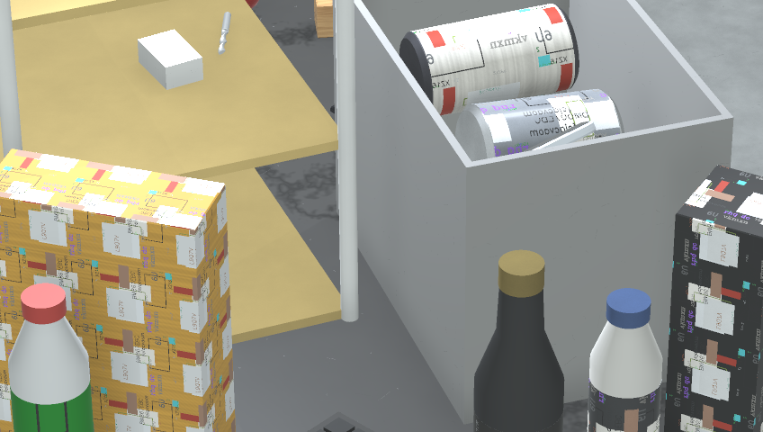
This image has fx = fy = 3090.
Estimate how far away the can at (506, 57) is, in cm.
231.3
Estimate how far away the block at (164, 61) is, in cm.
246.1
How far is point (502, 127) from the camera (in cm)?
225.6
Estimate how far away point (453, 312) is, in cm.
221.5
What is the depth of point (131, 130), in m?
2.282
